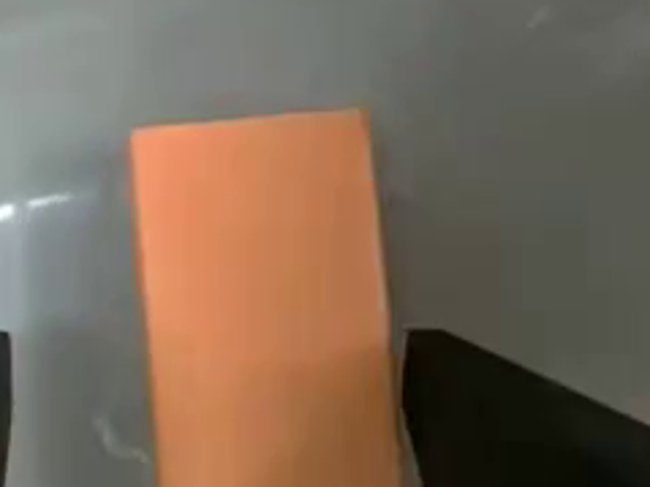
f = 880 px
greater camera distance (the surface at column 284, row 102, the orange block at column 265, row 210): surface at column 284, row 102
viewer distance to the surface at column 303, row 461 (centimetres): 9.9
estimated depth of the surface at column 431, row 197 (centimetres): 12.4
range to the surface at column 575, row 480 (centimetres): 8.0
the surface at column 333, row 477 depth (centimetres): 10.0
